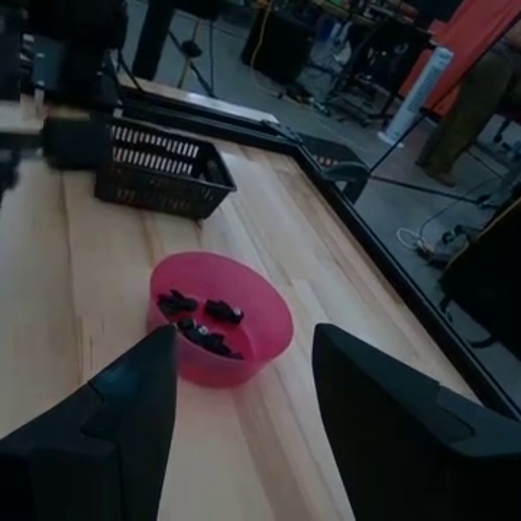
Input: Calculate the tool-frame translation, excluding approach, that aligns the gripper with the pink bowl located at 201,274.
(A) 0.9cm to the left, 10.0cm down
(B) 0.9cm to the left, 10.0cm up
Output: (A)
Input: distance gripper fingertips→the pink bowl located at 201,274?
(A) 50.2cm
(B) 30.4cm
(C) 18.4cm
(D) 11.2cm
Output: (B)
